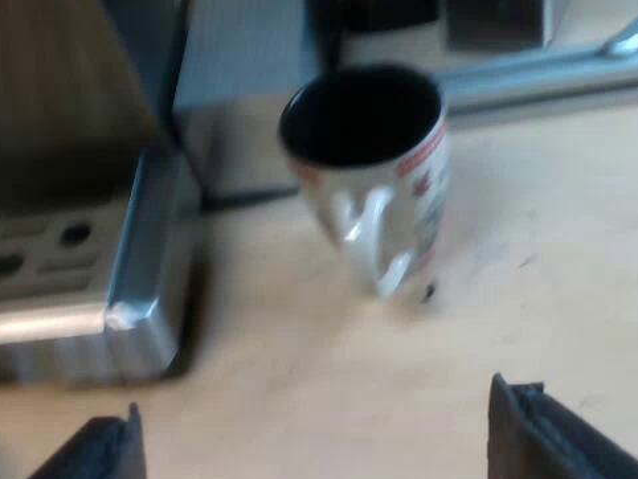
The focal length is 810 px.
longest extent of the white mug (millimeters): 113
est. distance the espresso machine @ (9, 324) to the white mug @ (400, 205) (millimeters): 211
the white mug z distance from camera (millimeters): 395
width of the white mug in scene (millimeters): 75
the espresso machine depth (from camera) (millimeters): 425
